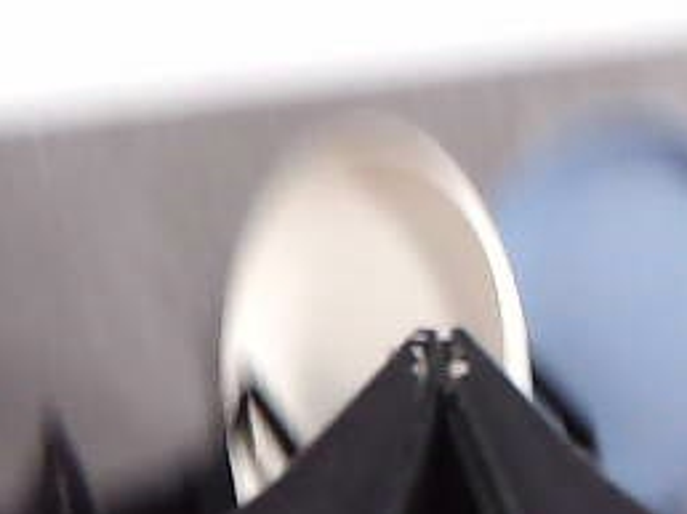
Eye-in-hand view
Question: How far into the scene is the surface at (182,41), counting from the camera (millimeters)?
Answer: Around 917 mm.

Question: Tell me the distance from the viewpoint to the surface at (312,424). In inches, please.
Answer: Around 23.0 in.

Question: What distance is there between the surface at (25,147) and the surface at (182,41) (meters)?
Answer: Around 0.152 m.

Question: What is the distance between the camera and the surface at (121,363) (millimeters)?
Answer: Around 676 mm.

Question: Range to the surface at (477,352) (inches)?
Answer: Around 4.9 in.

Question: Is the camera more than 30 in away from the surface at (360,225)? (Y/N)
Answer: N.

